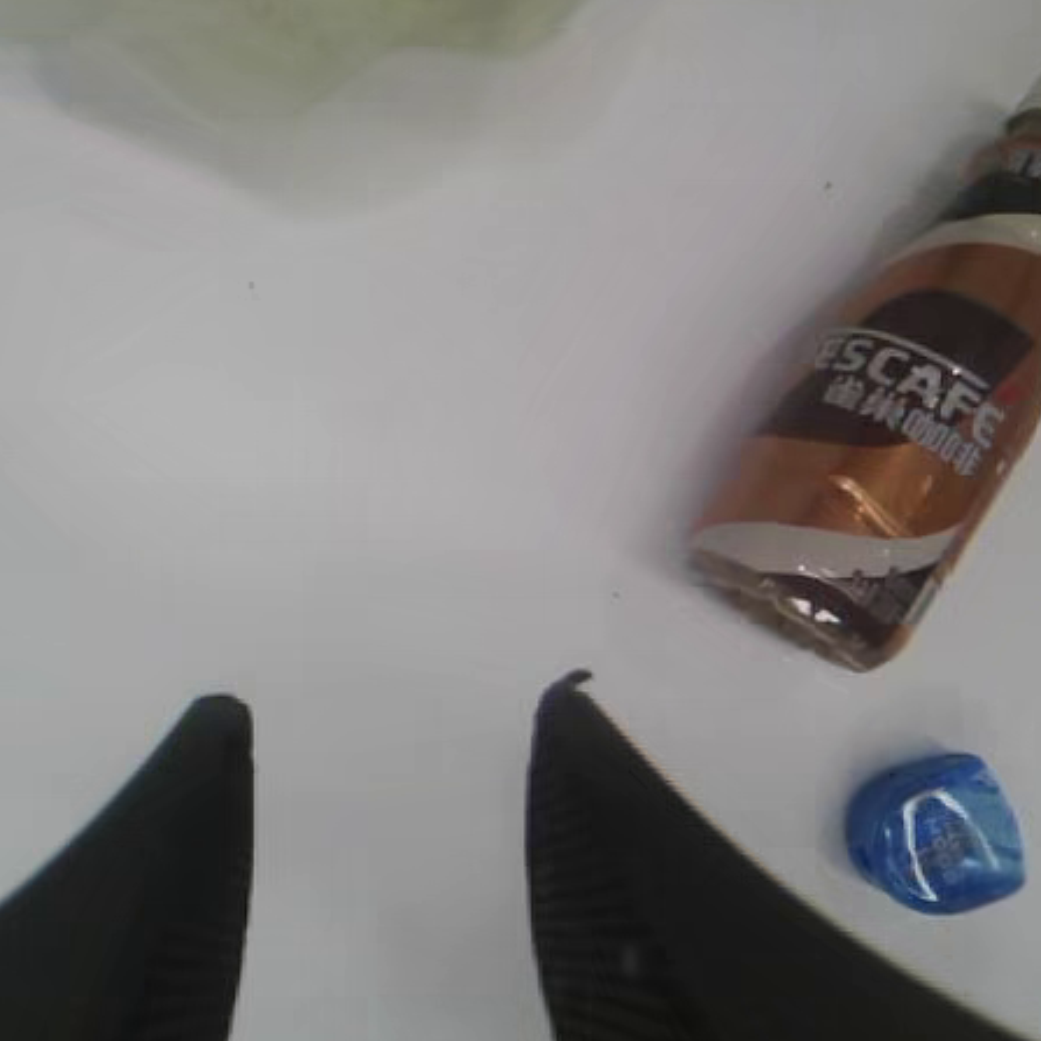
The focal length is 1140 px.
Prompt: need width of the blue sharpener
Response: Maybe 4.2 cm.

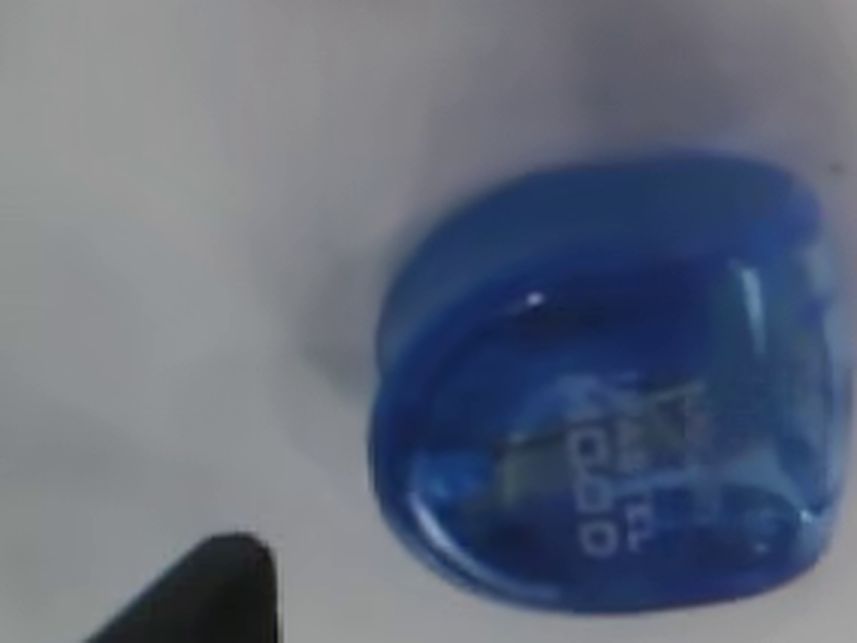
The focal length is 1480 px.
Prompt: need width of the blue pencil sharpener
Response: Maybe 3.8 cm.

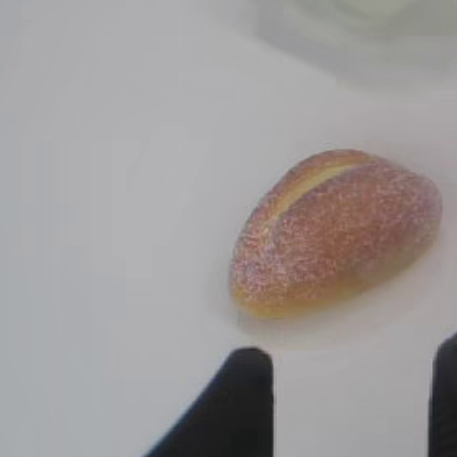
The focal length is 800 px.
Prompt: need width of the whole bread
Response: Maybe 6.8 cm.

